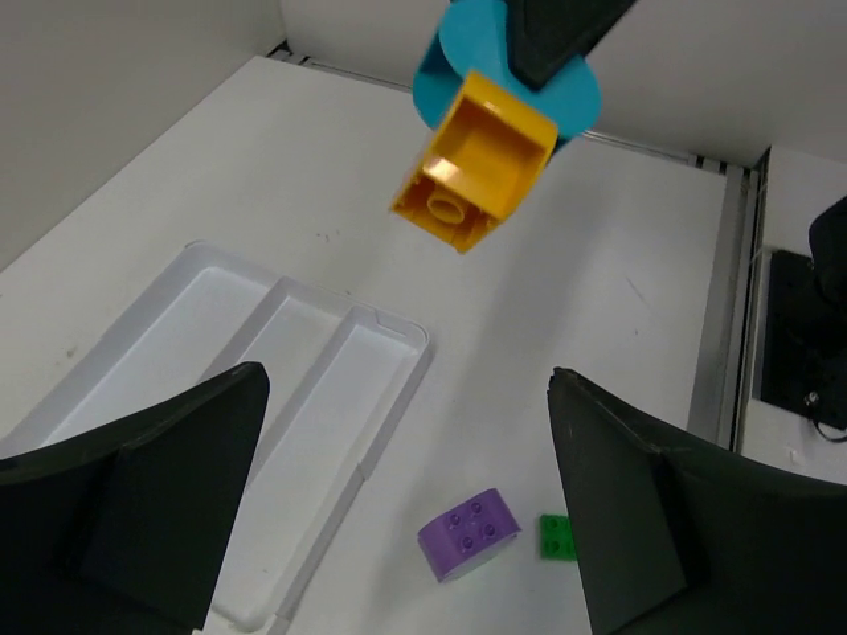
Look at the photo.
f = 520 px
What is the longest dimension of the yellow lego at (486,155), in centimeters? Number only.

5.1

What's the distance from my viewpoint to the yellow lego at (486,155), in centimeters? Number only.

15.7

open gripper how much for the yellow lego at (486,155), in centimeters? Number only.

3.2

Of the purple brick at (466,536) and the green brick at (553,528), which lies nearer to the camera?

purple brick

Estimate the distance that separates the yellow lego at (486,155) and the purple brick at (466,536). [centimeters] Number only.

24.9

